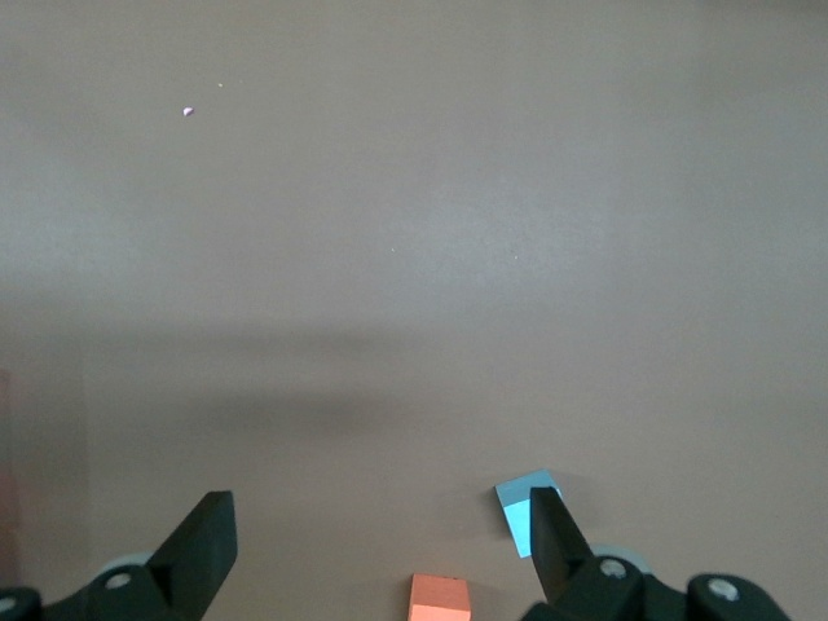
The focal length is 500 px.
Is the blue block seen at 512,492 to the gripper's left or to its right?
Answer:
Right.
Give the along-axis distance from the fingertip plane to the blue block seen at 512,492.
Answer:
Around 37.1 centimetres.
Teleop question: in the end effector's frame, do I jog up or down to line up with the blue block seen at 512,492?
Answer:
Down.
